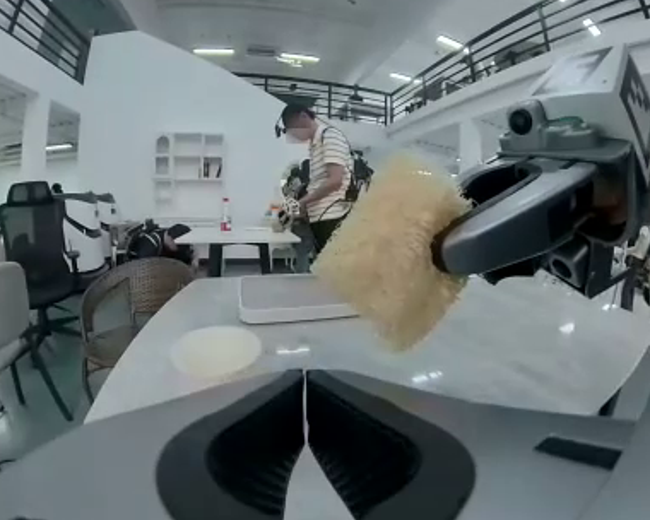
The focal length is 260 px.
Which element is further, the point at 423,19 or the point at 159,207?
the point at 423,19

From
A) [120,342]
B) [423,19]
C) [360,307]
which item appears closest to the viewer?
[360,307]

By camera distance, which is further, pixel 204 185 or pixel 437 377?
pixel 204 185

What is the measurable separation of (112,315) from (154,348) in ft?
3.519

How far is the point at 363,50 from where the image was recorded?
4.745 metres

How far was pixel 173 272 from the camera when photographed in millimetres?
1059

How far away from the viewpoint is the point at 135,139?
8.880 feet

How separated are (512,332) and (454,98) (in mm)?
4295

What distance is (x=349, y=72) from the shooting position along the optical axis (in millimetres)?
5077

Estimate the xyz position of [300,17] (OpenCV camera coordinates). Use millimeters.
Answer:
(-412, -5000, 4068)

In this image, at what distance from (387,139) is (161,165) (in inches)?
174.90

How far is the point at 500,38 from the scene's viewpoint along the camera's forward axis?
8.854 ft

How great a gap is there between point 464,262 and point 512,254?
0.074 ft

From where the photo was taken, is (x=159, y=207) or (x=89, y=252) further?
(x=159, y=207)

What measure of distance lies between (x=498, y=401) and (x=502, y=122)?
432.7 cm

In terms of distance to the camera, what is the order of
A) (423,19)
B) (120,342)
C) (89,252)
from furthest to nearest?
(423,19) → (89,252) → (120,342)

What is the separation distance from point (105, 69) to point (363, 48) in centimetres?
507.1

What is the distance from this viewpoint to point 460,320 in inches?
19.24

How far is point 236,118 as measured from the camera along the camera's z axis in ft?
10.097

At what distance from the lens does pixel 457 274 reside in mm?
117

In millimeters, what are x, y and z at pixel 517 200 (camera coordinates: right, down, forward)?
(92, -27, 107)

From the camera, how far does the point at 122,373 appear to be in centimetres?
26.8

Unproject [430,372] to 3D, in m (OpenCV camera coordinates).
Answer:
(0.145, 0.154, 0.332)
